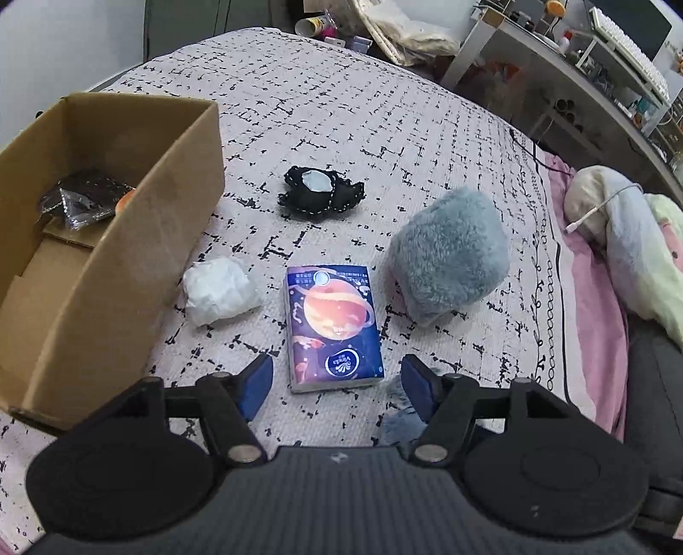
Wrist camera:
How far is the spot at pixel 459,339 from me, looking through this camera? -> ~21.0 cm
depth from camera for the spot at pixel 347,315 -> ~17.4 cm
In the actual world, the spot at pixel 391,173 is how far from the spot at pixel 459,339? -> ~17.6 cm
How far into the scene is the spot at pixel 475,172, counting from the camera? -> ~34.1 cm
